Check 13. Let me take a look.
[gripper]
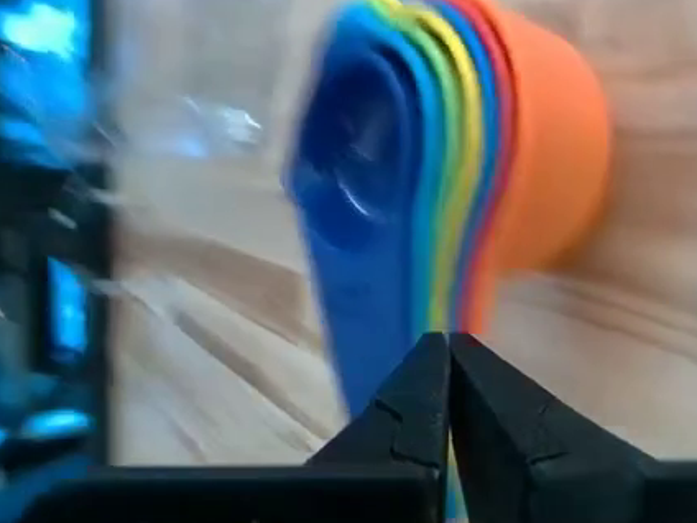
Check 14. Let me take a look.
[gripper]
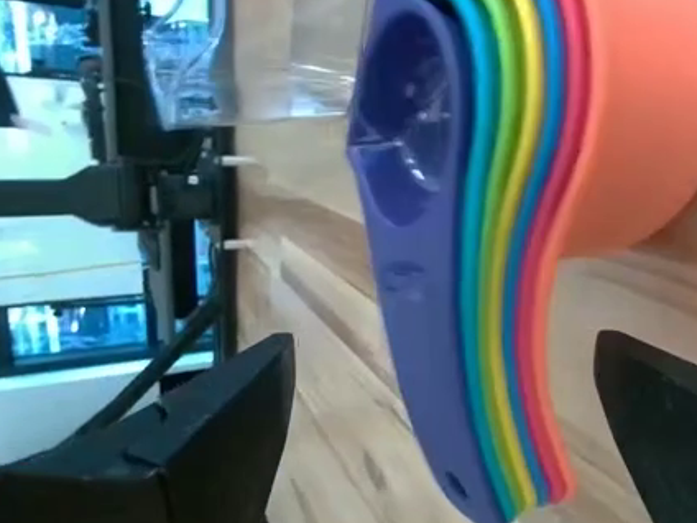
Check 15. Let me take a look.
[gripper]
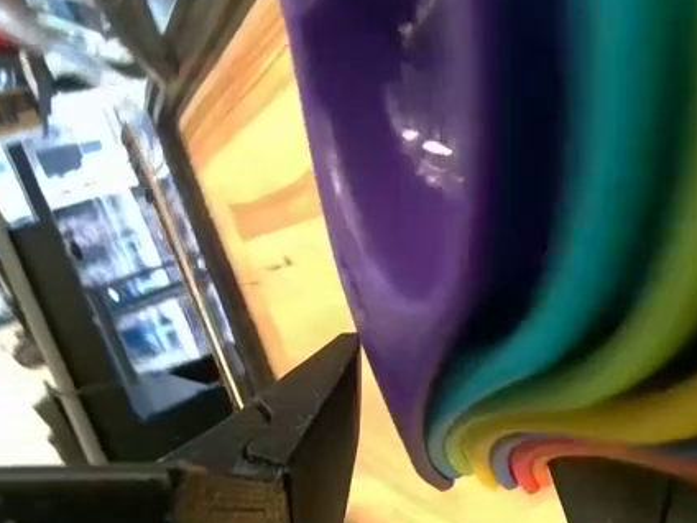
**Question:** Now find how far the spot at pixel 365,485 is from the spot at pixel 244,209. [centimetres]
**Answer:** 19.0 cm

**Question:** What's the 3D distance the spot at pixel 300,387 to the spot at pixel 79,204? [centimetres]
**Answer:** 253.7 cm

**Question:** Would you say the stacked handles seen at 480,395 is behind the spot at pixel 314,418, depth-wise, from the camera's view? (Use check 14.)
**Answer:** no

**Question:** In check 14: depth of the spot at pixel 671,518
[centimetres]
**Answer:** 7.7 cm

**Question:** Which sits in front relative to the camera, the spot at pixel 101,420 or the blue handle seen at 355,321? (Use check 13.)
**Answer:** the blue handle seen at 355,321

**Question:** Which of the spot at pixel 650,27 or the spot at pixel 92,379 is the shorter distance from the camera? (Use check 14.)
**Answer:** the spot at pixel 650,27

